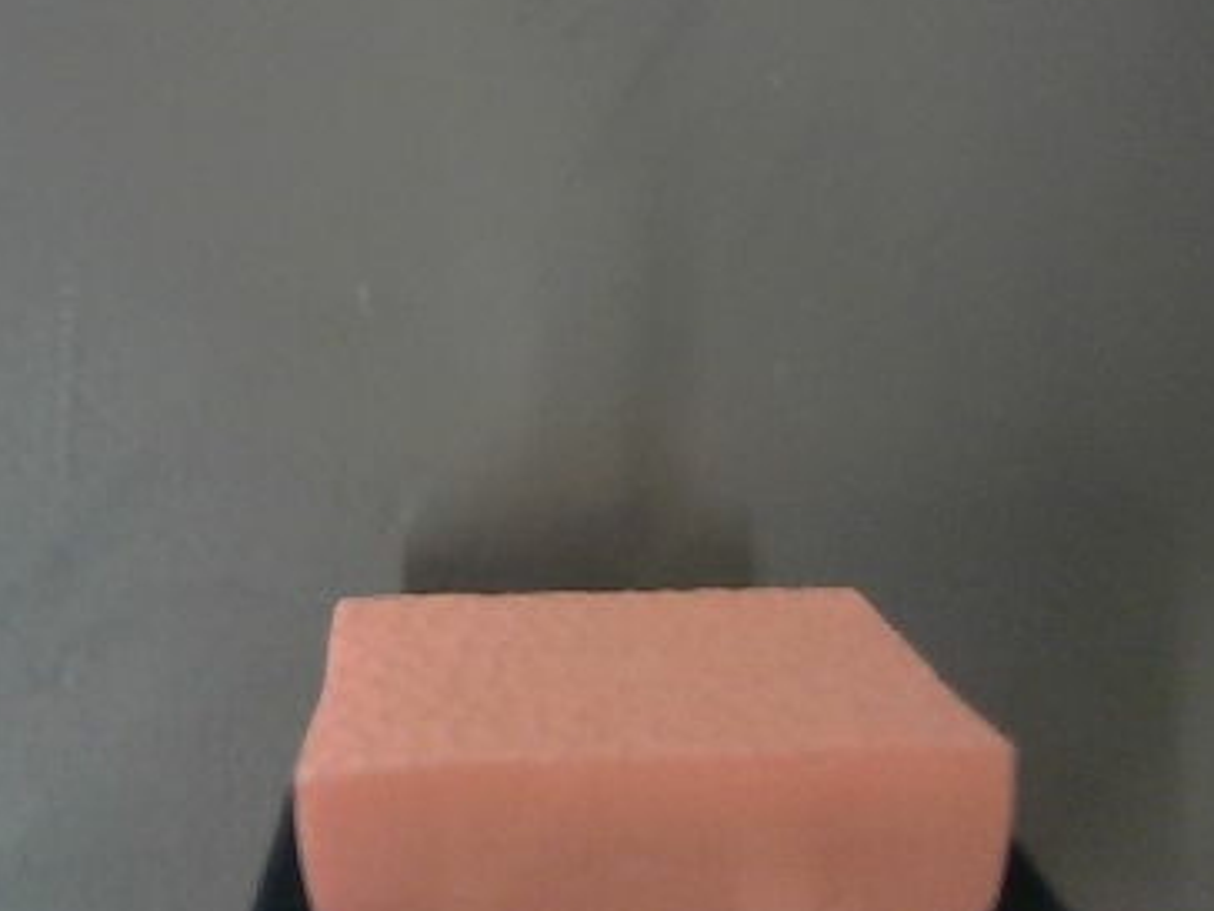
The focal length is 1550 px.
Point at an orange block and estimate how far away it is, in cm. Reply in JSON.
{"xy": [635, 842], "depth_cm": 11.7}
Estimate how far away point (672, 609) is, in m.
0.16
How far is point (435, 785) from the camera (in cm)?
11.6
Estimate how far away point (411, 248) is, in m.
0.19
